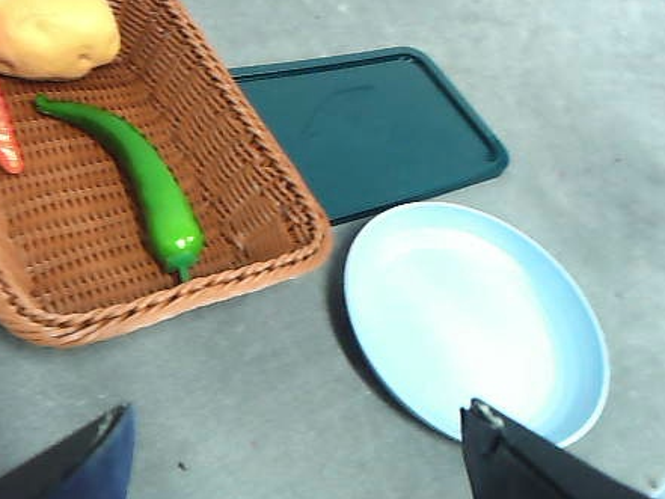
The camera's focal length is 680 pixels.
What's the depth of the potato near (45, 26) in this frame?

430 mm

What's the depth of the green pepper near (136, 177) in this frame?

416 mm

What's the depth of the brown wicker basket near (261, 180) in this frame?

438 mm

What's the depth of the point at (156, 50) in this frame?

499 mm

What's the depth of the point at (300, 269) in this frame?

390 mm

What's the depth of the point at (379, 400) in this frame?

430 mm

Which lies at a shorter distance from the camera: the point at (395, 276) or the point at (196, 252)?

The point at (196, 252)

